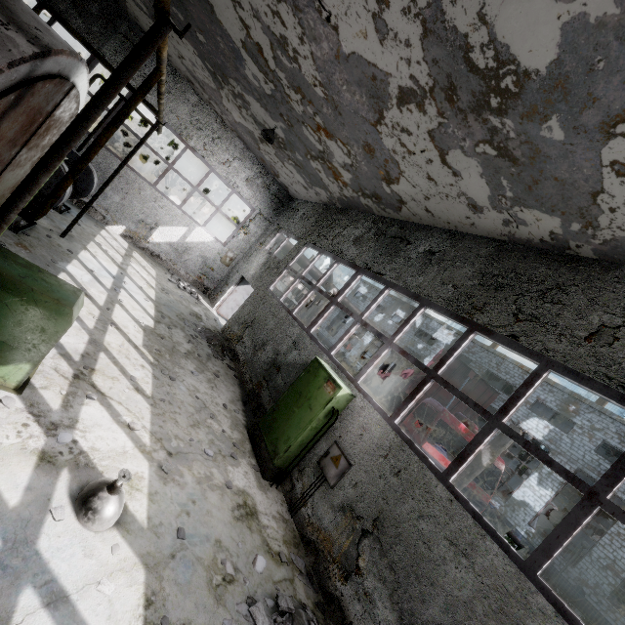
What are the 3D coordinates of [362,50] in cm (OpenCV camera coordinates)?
(79, -414, 493)

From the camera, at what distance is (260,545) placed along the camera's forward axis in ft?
16.0

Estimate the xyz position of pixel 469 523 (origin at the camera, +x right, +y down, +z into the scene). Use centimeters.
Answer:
(212, 285, 422)

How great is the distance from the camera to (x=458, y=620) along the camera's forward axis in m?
3.78

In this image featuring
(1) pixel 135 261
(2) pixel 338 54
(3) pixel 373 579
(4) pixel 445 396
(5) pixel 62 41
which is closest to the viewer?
(5) pixel 62 41

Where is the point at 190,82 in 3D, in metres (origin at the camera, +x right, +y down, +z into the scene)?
(-4.94, -9.35, 12.70)

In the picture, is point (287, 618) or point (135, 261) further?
point (135, 261)

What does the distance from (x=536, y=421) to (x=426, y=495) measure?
25455 mm

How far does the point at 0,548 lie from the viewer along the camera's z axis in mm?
2705

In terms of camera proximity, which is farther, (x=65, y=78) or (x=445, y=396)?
(x=445, y=396)

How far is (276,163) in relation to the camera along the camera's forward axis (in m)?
13.4

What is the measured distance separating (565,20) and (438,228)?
503 cm

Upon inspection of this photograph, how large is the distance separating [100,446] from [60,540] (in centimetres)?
133

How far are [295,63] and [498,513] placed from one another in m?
24.7

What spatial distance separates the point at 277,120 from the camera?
31.4 ft

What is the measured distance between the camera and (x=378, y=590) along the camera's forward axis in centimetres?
447

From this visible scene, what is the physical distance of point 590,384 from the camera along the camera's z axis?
423 centimetres

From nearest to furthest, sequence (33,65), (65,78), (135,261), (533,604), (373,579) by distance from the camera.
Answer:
(33,65)
(65,78)
(533,604)
(373,579)
(135,261)

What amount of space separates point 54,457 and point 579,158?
24.0 ft

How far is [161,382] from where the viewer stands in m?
6.66

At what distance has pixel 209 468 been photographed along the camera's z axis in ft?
18.0

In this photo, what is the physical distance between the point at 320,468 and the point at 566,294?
528 cm

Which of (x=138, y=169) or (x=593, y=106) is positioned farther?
(x=138, y=169)
